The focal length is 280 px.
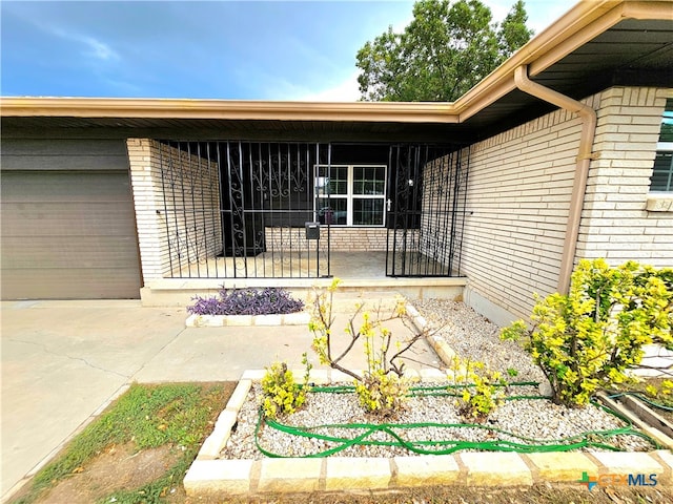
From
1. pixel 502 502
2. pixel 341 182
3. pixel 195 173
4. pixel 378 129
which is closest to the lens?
pixel 502 502

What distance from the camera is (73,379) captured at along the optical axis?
2381mm

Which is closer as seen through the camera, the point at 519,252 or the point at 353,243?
the point at 519,252

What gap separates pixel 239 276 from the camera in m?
4.31

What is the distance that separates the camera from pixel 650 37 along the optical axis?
5.76 ft

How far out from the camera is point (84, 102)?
316 centimetres

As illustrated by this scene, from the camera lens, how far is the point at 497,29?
10.9 metres

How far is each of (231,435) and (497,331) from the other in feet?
10.1

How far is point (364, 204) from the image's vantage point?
24.0 ft

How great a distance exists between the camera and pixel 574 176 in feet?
8.05

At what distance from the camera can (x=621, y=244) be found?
2.33m

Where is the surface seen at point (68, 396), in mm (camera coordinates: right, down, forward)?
(-2114, 1142, 2174)

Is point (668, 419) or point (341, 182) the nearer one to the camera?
point (668, 419)

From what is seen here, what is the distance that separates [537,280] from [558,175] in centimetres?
107

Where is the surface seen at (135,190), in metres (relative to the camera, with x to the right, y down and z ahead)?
(-2.95, -0.90, 4.04)

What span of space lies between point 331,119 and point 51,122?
12.1 ft

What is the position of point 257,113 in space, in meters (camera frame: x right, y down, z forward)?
(-0.96, -1.67, 3.33)

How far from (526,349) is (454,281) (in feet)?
8.17

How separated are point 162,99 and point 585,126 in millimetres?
4225

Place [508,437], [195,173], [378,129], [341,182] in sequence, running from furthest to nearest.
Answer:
[341,182] → [195,173] → [378,129] → [508,437]

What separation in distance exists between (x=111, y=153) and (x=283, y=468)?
4658 mm

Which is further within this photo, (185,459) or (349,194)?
(349,194)

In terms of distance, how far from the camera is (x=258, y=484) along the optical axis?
1.38 metres
